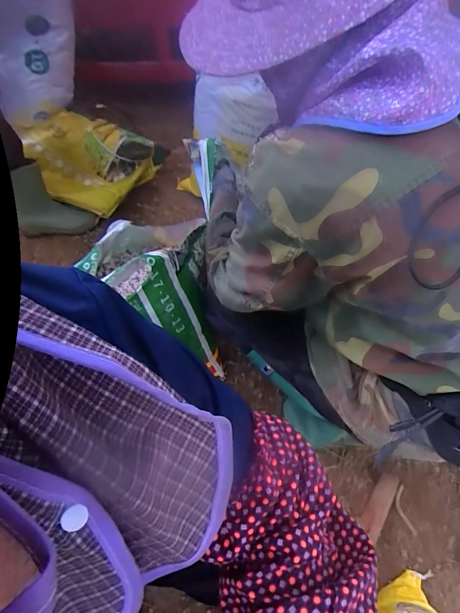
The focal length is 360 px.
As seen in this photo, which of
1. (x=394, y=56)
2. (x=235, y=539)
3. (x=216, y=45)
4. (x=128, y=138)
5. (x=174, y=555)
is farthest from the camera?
(x=128, y=138)

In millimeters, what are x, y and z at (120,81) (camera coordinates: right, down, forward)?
(-371, -762, 1221)

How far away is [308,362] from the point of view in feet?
2.019

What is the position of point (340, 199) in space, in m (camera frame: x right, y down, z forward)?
(0.111, -0.107, 0.361)

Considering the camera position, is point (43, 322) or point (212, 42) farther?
point (212, 42)

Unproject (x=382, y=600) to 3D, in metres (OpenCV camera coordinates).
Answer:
(0.266, 0.513, 0.629)

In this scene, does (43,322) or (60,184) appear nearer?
(43,322)

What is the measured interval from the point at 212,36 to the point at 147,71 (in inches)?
35.46

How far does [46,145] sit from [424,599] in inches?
55.09

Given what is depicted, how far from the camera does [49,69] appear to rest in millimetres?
1058

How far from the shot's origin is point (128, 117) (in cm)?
132.3

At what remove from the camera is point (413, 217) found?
0.350m

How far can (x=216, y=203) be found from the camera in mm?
700

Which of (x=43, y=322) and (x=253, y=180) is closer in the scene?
(x=43, y=322)

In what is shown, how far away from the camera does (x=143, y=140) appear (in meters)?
1.027

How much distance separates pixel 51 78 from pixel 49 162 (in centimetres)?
25.7

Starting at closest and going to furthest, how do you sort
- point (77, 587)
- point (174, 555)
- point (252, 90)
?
point (77, 587)
point (174, 555)
point (252, 90)

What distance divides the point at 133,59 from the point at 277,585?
137.0 centimetres

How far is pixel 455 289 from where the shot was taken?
1.277 ft

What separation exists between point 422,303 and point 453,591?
0.612m

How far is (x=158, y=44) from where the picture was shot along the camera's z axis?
103.1 centimetres

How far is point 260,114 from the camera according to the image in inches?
32.04

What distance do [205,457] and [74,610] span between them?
0.101 m
